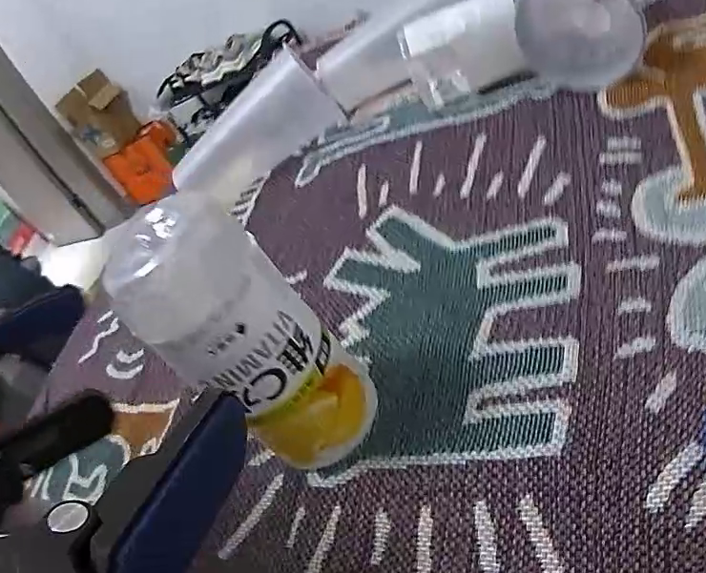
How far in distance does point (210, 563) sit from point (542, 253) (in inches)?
9.08

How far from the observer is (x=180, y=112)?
7.401ft

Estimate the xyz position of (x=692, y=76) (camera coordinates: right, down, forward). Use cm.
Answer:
(20.3, -12.8, 29.9)

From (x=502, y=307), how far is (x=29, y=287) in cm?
158.1

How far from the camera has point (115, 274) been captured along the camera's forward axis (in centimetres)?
21.6

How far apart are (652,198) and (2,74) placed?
3060 mm

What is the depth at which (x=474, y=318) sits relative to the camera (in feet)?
0.914

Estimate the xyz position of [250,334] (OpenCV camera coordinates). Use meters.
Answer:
(-0.039, 0.018, 0.219)

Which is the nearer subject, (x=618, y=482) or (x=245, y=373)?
(x=618, y=482)

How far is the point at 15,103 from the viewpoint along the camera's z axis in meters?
2.529

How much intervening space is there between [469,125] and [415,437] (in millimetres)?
230

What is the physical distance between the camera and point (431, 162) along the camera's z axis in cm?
38.5

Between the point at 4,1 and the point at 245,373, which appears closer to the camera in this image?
the point at 245,373

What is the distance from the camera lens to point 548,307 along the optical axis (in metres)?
0.258

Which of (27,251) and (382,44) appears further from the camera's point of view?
(27,251)

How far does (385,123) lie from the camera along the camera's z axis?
1.499 ft

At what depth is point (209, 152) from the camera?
0.489 meters

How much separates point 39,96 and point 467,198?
115.16 inches

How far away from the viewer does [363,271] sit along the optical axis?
0.349 meters

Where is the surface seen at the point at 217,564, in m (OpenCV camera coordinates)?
(-0.073, 0.138, 0.266)

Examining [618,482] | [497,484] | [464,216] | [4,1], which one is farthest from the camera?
[4,1]

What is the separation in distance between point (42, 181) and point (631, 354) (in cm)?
328.0

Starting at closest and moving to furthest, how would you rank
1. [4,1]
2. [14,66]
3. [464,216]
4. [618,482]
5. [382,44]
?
1. [618,482]
2. [464,216]
3. [382,44]
4. [4,1]
5. [14,66]
